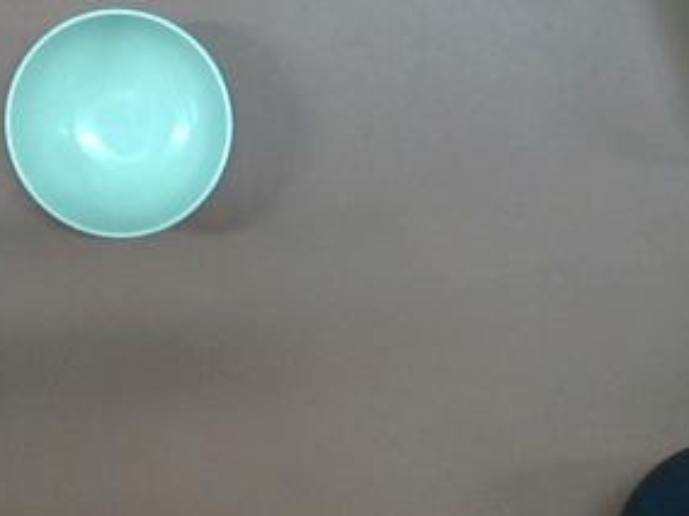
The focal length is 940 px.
For this image, determine the depth of the green bowl. (Use 'skip' if it's out of view.)
=> That's 587 mm.
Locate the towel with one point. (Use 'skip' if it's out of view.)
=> skip
